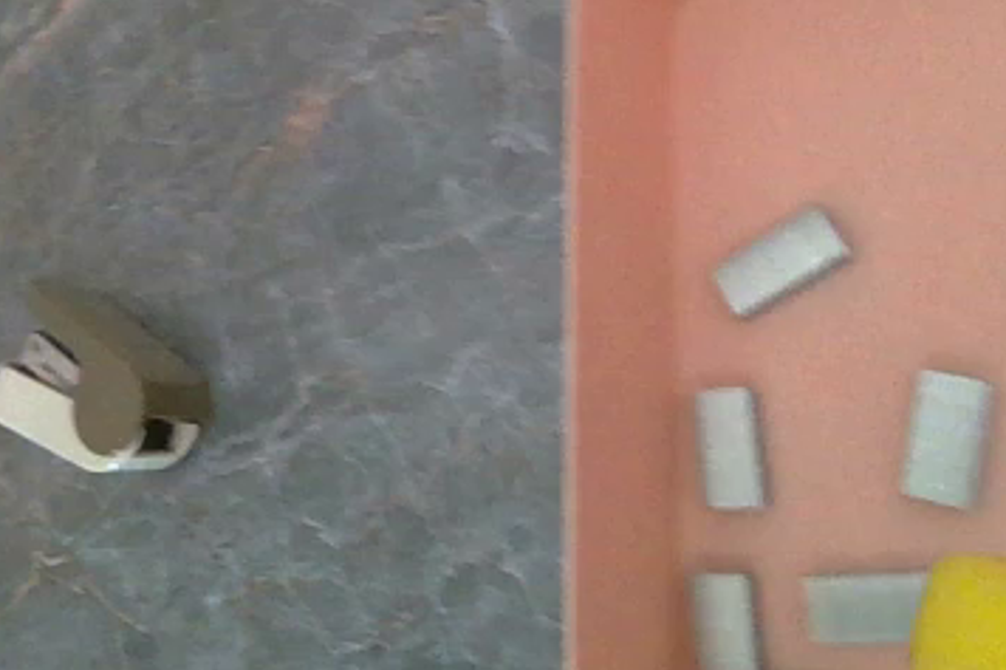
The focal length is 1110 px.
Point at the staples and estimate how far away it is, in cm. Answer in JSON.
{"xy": [948, 439], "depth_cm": 20.2}
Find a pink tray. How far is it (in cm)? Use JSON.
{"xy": [608, 371], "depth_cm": 21.2}
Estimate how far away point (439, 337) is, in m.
0.269
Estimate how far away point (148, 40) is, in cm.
34.4
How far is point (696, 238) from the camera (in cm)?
23.9
